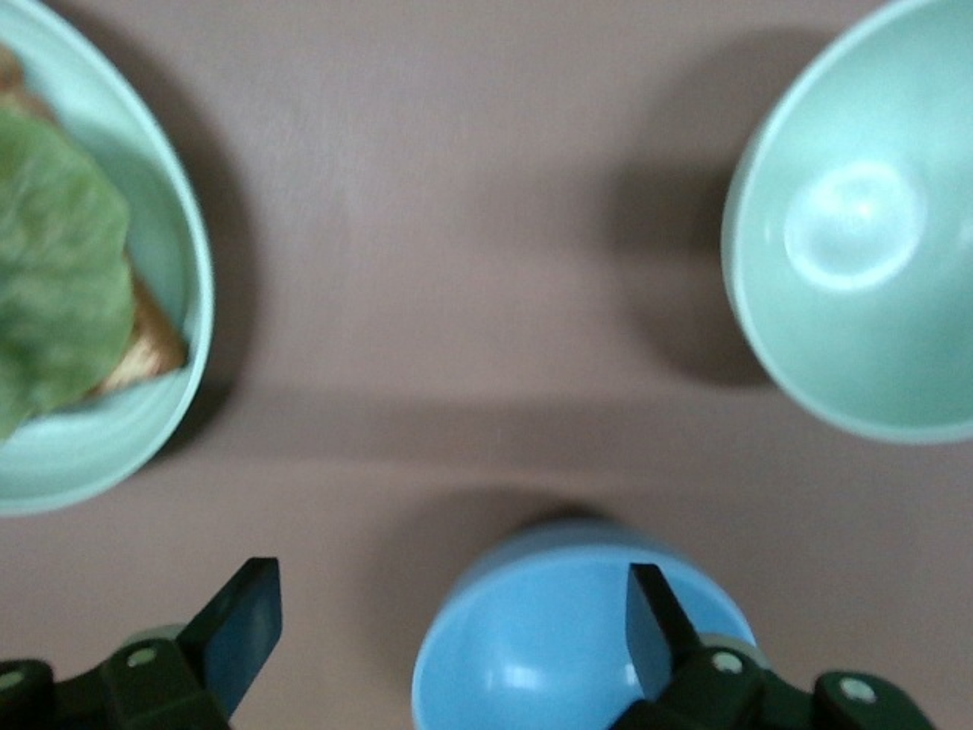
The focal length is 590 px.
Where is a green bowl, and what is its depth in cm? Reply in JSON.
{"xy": [867, 228], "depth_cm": 21.7}
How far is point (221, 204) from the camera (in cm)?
22.6
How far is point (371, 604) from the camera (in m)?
0.282
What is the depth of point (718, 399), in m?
0.249
